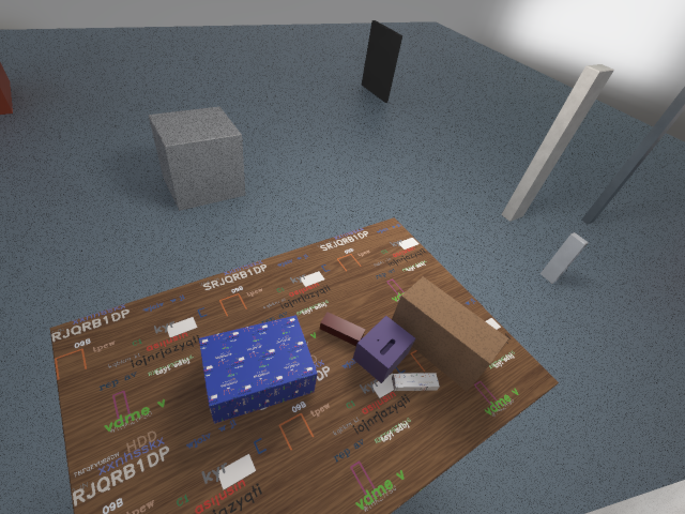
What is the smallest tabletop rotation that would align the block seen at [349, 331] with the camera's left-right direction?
About 24 degrees
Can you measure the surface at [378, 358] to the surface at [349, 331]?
About 11.1 cm
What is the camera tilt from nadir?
About 45 degrees
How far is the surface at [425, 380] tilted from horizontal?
About 1 degree
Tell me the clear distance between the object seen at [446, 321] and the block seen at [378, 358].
About 2.3 cm
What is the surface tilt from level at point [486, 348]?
About 0 degrees
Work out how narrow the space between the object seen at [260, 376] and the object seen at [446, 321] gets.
About 22.9 cm
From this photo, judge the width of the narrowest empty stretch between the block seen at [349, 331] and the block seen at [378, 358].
About 1.1 cm
